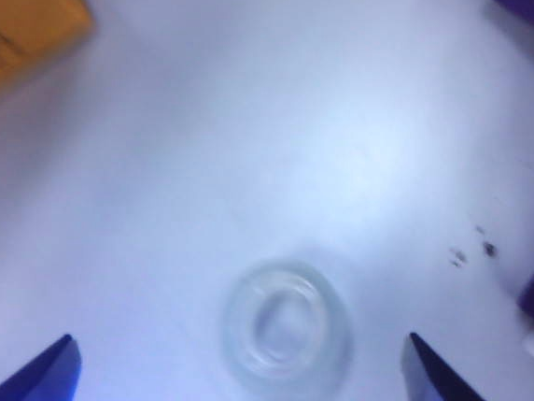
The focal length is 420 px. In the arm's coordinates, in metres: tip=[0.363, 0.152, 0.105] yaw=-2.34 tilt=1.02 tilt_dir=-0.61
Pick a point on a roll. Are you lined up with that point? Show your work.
Roll: pixel (283, 327)
Going straight down, the gripper lands at: (309, 358)
Error right in the image ≈ -0.011 m
Error up in the image ≈ 0.011 m
Image right, in the arm's axes = (cos(yaw), sin(yaw)) = (cos(-2.34), sin(-2.34)) = (-0.696, -0.718)
Image up, in the arm's axes = (-sin(yaw), cos(yaw)) = (0.718, -0.696)
Move = error right * image right + error up * image up = -0.011 * (-0.696, -0.718) + 0.011 * (0.718, -0.696) = (0.016, 0.000) m
Target = tip + move = (0.363, 0.152) + (0.016, 0.000) = (0.379, 0.152) m
Length of the move = sqrt(0.016^2 + 0.000^2) = 0.016 m
Lined up (within 0.02 m)? 0.016 < 0.02, so yes
